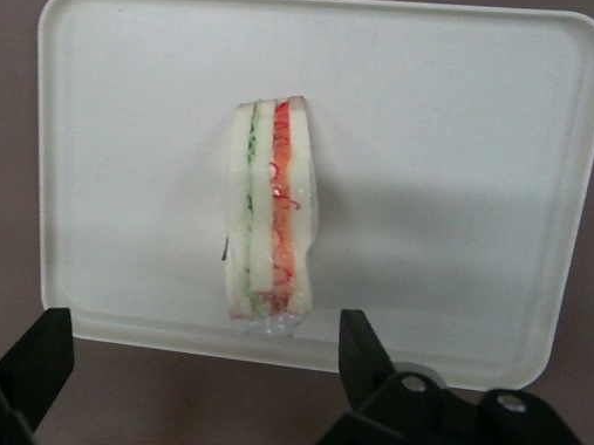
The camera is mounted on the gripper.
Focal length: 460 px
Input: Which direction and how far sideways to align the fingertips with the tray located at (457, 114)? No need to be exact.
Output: right 0.16 m
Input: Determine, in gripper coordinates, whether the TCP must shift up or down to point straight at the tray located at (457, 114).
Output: up
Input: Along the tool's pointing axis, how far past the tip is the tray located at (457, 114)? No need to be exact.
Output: approx. 0.16 m
